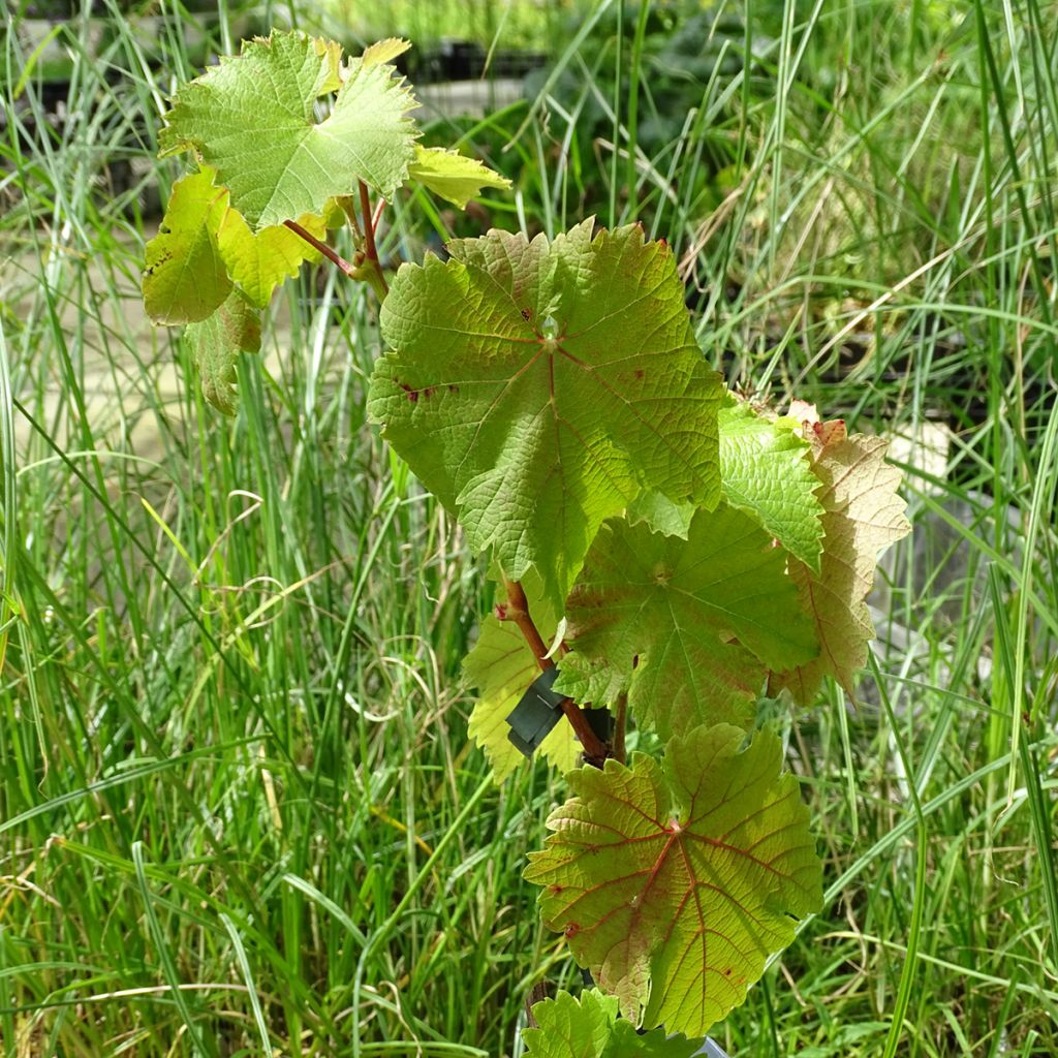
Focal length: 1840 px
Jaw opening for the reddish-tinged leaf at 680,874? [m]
0.094 metres

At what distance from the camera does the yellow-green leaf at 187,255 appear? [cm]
61.4 centimetres

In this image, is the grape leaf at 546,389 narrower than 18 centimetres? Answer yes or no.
yes

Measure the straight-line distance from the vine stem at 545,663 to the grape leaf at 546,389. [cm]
10.8 centimetres

